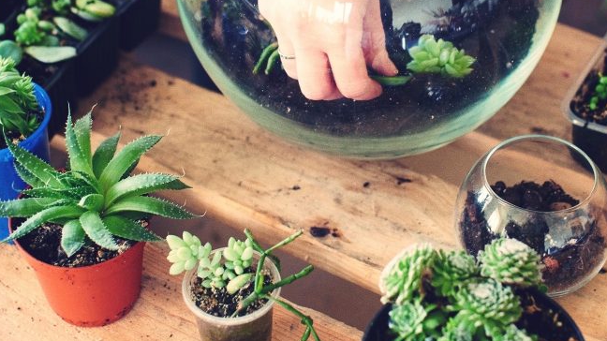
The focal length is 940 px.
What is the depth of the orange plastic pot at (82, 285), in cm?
78.0
